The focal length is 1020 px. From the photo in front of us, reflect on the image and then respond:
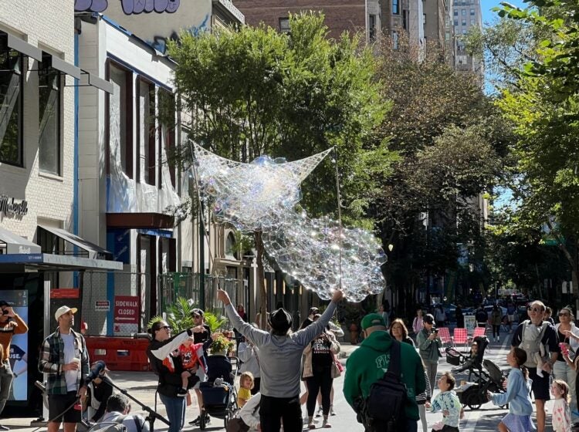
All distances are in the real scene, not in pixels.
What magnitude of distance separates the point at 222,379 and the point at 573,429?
547 cm

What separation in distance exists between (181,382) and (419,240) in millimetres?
46051

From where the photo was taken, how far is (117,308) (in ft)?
85.3

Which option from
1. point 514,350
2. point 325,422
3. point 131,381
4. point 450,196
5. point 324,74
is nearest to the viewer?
point 514,350

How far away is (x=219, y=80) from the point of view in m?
28.7

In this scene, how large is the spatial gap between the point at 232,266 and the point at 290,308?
8.99 meters

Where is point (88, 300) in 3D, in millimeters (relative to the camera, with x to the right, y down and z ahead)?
(-5367, 2256, 27219)

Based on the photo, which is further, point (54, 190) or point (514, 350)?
point (54, 190)

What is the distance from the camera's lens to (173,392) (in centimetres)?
1146

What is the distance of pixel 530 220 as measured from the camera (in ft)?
118

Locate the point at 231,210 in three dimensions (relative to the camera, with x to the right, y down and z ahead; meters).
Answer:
(-1.08, -0.11, 18.97)

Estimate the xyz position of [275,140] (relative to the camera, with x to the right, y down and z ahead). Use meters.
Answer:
(-0.39, -2.17, 29.45)

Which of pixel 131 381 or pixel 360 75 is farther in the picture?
pixel 360 75

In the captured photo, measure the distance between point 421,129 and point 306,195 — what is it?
57.6 feet

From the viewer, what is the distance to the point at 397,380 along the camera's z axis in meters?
8.37

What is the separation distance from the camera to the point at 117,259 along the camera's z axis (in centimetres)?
2986

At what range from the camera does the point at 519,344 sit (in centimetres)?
1500

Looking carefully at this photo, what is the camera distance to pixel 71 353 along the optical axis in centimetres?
1145

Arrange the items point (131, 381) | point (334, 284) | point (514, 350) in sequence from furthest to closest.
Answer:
1. point (131, 381)
2. point (334, 284)
3. point (514, 350)

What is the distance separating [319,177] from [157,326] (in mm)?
17671

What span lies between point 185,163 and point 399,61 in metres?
21.1

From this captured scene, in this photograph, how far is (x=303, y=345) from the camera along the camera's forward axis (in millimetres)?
9211

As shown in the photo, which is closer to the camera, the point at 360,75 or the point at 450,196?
the point at 360,75
